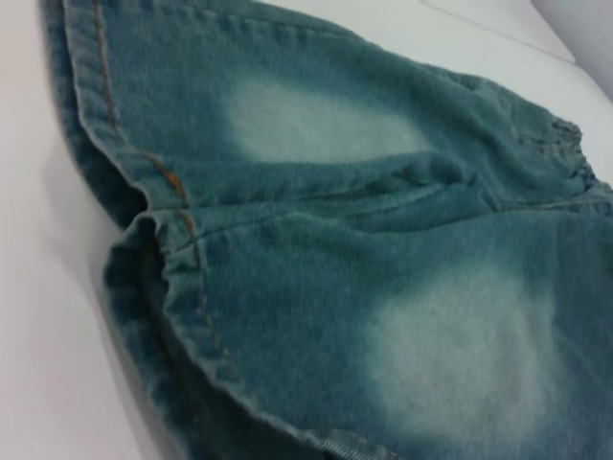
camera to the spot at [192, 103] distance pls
~292 millimetres
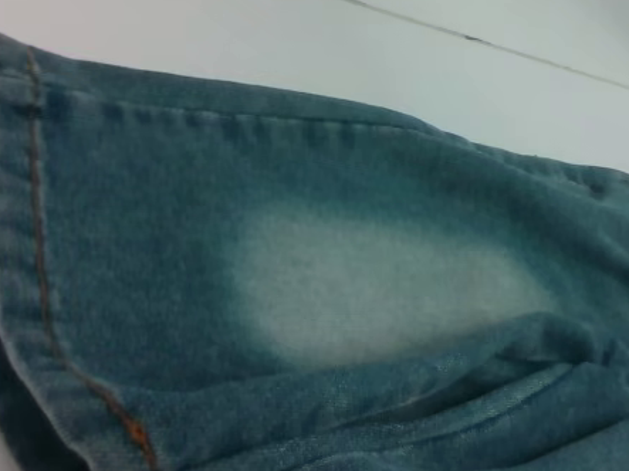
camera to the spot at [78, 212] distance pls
~276 millimetres
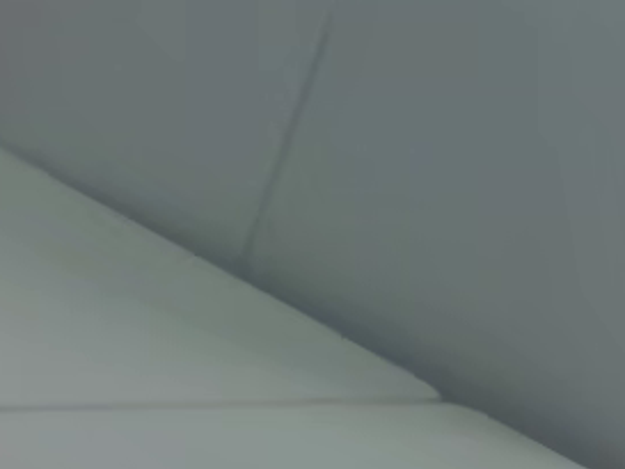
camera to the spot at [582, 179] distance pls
~968 millimetres
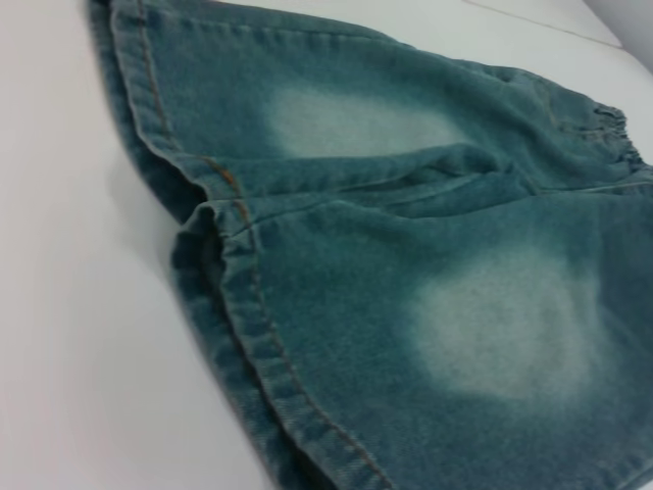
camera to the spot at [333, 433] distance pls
~230 millimetres
